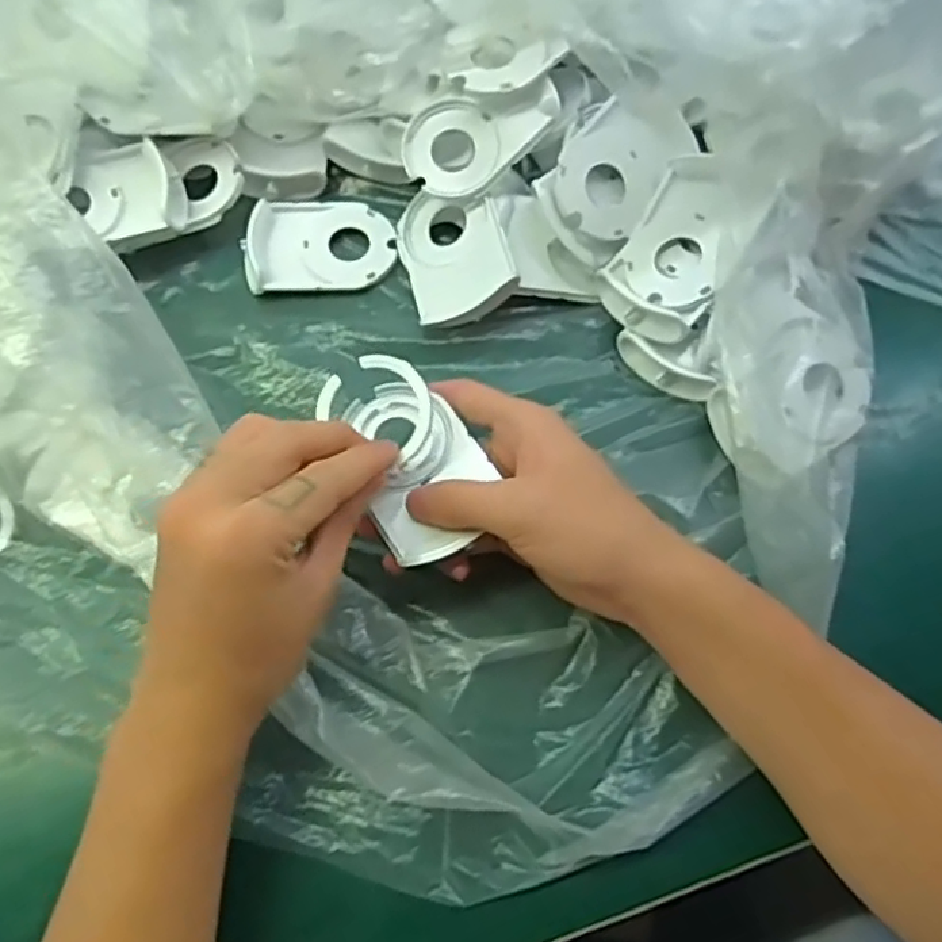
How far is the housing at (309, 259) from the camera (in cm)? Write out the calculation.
Endpoints: (244, 247), (396, 247)
True size ≈ 8.4 cm
Size in pixels = 396 − 244 = 152 px
Focal length ≈ 800 px
Depth = focal length × true size / size in pixels = 800 × 8.4 / 152 = 44.2 cm
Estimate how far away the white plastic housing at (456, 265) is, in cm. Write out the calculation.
Endpoints: (424, 191), (424, 326)
True size ≈ 7.2 cm
Size in pixels = 326 − 191 = 135 px
Depth = focal length × true size / size in pixels = 800 × 7.2 / 135 = 42.7 cm
